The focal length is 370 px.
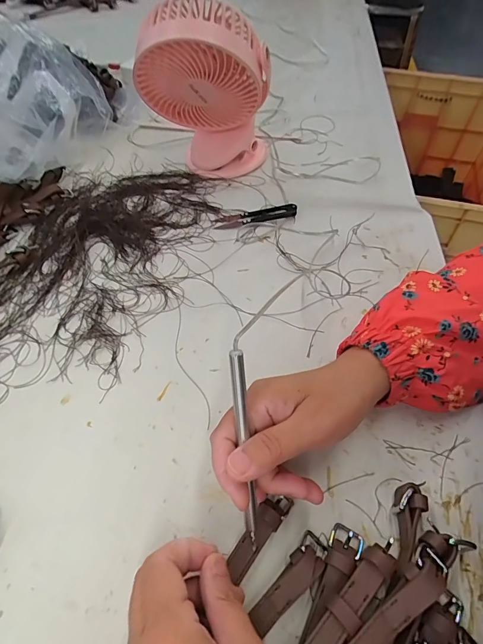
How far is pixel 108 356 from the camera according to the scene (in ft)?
1.132

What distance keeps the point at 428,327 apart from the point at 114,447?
0.262 metres

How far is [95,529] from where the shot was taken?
267 mm

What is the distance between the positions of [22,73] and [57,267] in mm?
250

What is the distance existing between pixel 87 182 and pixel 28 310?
0.195 meters

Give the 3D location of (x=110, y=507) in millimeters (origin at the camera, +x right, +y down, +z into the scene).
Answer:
(-98, 138, 275)

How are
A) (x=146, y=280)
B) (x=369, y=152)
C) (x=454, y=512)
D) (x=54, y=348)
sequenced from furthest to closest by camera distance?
(x=369, y=152) > (x=146, y=280) > (x=54, y=348) > (x=454, y=512)

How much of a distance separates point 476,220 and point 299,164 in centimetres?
67.8

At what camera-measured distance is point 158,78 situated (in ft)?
1.262

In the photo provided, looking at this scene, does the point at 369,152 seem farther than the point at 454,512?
Yes

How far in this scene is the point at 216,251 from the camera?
419 millimetres

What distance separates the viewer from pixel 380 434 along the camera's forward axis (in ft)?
1.000

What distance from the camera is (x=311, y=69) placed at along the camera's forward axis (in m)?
0.669

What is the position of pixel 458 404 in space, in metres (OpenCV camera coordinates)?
(0.166, 0.063, 0.284)

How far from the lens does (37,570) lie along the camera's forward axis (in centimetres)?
25.3

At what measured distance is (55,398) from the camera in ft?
1.059

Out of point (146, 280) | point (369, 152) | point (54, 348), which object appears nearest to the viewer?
point (54, 348)

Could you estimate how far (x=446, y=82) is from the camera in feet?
3.959

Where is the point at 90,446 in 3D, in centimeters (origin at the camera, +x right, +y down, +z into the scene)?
(-12.3, 10.1, 30.1)

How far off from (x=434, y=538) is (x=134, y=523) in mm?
207

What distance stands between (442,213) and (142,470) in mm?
969

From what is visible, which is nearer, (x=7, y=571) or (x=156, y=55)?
(x=7, y=571)

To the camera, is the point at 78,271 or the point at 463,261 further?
the point at 78,271
